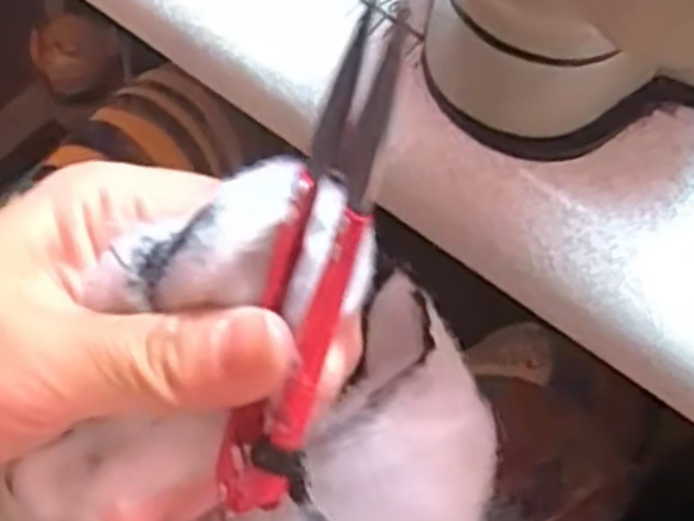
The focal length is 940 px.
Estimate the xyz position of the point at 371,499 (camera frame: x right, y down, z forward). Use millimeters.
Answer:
(5, 54, 213)

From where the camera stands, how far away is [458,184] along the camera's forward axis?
30.4cm

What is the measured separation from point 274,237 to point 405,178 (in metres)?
0.143

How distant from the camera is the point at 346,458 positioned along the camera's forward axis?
0.212m

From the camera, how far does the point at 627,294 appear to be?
0.947 ft

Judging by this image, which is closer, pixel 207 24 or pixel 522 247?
pixel 522 247

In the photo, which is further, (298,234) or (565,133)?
(565,133)

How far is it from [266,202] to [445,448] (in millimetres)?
79

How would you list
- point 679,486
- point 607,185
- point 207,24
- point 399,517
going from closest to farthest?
point 399,517 → point 607,185 → point 207,24 → point 679,486

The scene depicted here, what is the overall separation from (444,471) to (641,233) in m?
0.113

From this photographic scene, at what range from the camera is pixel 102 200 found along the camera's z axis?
0.195 meters

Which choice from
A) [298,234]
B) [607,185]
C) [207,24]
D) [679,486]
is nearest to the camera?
[298,234]

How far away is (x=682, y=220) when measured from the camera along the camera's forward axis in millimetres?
292

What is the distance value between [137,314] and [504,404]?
0.949ft

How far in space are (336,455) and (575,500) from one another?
0.784 ft

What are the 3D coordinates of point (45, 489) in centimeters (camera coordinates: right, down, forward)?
(-6.1, 4.6, 18.9)

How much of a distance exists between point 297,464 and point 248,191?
5.2cm

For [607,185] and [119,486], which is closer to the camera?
[119,486]

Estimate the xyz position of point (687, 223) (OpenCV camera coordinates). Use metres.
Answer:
(0.105, -0.011, 0.291)

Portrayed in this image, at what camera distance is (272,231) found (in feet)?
0.569

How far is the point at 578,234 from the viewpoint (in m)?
0.291

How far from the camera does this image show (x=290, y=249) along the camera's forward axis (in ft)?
0.572

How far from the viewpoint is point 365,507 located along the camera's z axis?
213 millimetres
